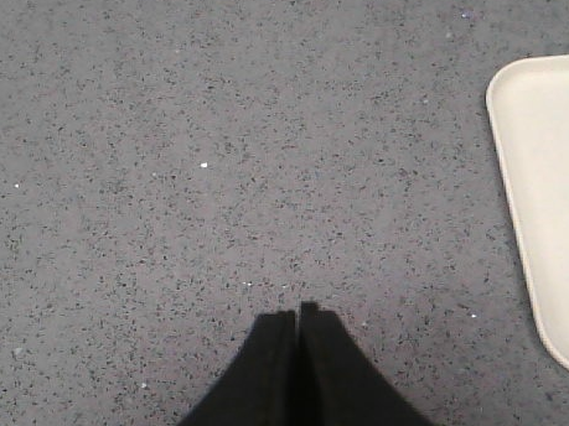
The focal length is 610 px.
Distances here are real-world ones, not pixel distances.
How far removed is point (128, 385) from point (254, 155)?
0.17 metres

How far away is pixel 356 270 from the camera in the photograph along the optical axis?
38.1 cm

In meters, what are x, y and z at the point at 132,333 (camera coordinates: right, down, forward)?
(-0.094, 0.074, 0.377)

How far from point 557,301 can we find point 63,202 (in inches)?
12.80

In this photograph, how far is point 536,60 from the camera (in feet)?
1.39

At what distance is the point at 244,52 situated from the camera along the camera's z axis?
469mm

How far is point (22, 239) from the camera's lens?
0.41 m

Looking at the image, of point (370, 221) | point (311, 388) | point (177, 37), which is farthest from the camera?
point (177, 37)

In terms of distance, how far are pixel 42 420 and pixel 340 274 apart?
7.67 inches

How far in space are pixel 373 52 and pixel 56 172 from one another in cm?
24.7

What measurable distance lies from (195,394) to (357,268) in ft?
0.41

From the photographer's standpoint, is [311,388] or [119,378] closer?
[311,388]

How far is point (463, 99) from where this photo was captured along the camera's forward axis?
0.43 meters

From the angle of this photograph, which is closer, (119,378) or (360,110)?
(119,378)

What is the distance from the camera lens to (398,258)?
15.03 inches

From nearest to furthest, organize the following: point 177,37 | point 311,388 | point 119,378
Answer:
point 311,388 < point 119,378 < point 177,37

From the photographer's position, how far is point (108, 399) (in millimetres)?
360

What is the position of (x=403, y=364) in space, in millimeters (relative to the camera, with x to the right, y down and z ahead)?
(69, 88, 353)

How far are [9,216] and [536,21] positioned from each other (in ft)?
1.33

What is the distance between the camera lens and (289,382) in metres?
0.10

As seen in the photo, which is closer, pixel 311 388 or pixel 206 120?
pixel 311 388

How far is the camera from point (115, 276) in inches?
15.54

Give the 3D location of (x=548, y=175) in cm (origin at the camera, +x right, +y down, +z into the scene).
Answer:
(17.2, -2.5, 39.4)
